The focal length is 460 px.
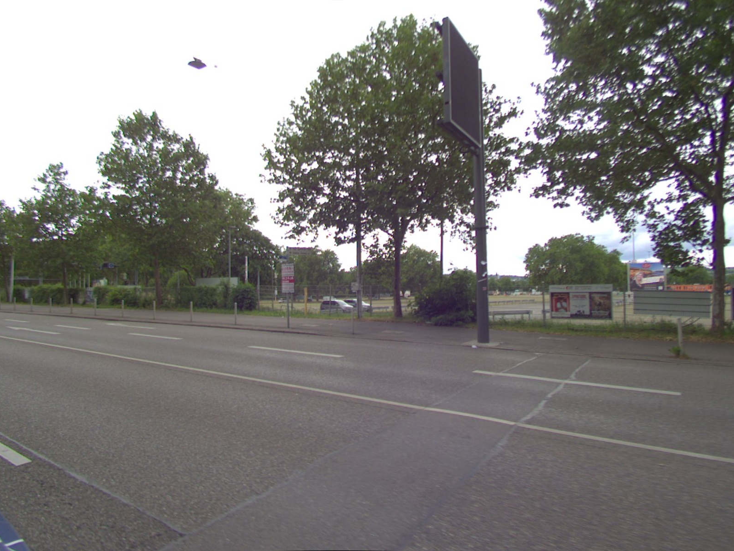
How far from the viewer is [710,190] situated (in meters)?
14.4

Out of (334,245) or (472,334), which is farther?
(334,245)

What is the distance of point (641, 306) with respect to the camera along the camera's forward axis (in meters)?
15.6

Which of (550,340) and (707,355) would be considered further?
(550,340)

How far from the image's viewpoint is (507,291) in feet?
58.8

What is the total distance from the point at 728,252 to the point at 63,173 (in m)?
42.1

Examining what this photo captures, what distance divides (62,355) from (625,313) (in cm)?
1643

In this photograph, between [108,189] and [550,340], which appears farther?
[108,189]

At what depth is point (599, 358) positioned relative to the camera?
34.0 ft

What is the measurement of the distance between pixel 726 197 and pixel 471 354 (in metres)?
9.24

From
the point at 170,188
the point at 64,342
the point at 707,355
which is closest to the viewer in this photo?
the point at 707,355

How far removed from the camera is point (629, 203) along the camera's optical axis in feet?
55.7

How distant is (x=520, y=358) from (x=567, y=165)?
5947 mm

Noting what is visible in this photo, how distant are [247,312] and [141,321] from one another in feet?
17.6

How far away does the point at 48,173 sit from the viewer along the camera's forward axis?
35.4 m

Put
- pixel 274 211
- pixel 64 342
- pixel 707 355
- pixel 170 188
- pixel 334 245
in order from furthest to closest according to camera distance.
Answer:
pixel 170 188, pixel 334 245, pixel 274 211, pixel 64 342, pixel 707 355

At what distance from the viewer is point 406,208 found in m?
14.8

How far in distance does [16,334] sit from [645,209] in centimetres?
2210

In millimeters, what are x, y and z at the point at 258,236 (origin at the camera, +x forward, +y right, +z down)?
(51886, -12479, -4396)

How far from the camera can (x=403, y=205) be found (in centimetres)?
1486

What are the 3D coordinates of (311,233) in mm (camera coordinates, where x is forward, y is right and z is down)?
(18746, -2291, -1682)

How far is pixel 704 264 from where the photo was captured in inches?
556

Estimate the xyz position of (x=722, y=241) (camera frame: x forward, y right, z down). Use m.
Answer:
(13.70, 10.13, -0.94)
